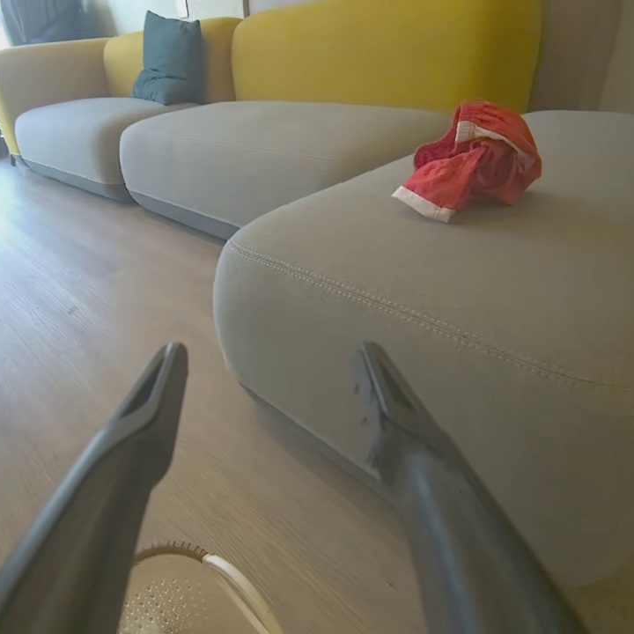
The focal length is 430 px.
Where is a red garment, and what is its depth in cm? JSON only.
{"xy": [479, 161], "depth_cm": 47.3}
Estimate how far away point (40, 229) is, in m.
1.645
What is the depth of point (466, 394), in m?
0.376
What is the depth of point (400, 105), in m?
1.289
